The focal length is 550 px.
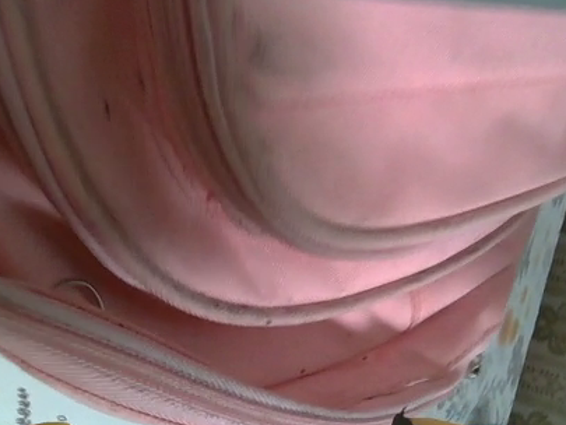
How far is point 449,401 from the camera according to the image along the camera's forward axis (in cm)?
45.5

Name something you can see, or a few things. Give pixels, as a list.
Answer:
- zipper [126, 378]

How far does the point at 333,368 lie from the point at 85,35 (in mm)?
113

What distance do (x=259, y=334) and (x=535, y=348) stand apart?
66.3cm

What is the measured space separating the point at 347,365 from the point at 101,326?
0.09 meters

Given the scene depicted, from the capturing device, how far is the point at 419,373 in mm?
173

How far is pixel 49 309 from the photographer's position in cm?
8.2

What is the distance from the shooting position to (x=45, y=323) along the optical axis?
8.2 centimetres

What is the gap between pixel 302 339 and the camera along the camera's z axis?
0.15 meters

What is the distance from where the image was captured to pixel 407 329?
18.2cm

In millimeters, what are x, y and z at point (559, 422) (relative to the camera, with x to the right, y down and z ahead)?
(329, 252, 667)

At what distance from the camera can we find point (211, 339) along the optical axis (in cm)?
13.3

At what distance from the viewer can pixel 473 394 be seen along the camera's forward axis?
20.02 inches

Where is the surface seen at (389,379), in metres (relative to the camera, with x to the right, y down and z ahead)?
(0.032, 0.051, 0.166)
